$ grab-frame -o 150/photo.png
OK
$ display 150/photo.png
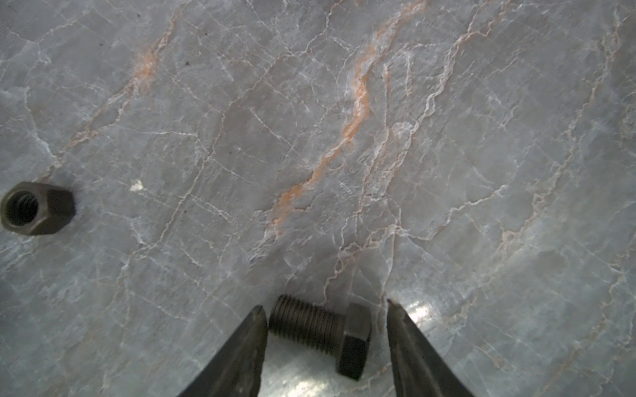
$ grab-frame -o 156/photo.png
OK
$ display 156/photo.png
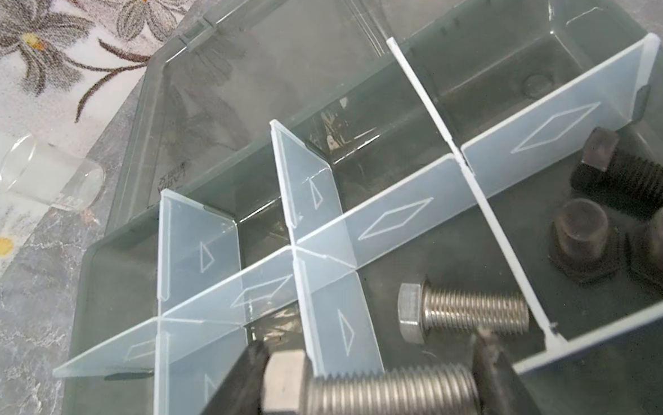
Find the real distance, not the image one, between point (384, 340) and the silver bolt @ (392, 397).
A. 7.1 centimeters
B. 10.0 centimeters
B
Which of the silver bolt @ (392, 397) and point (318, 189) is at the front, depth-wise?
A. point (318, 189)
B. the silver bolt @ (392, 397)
B
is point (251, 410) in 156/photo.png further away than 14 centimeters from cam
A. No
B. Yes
A
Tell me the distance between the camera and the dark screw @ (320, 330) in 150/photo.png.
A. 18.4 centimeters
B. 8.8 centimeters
B
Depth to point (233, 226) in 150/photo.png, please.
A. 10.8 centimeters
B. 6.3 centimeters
A
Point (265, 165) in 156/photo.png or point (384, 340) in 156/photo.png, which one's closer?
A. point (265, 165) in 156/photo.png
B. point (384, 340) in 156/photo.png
B
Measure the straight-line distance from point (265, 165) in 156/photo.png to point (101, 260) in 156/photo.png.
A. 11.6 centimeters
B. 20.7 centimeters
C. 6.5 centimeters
A
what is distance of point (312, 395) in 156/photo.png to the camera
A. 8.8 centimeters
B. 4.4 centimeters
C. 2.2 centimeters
A
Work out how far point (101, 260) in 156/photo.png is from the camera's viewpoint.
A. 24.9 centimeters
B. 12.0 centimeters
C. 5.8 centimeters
A
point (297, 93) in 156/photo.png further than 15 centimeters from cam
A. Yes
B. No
A
